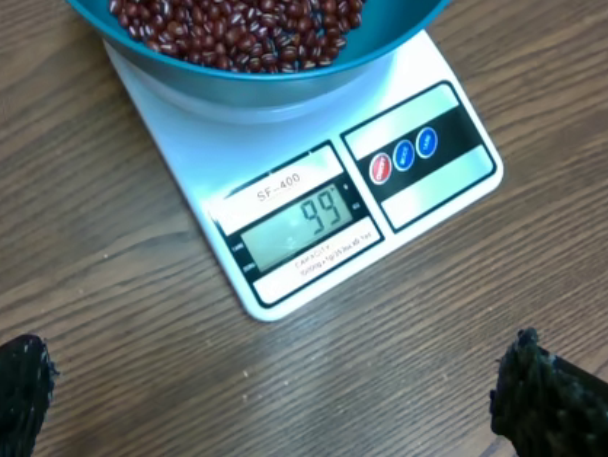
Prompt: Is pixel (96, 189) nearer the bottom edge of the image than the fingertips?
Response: no

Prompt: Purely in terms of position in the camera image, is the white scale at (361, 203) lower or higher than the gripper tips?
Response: higher

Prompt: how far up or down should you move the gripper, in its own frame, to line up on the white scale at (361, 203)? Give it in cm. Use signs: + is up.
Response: -3.2

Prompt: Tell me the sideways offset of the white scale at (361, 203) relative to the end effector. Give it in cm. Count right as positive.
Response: 3.8

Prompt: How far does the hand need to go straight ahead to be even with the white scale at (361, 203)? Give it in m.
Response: 0.134

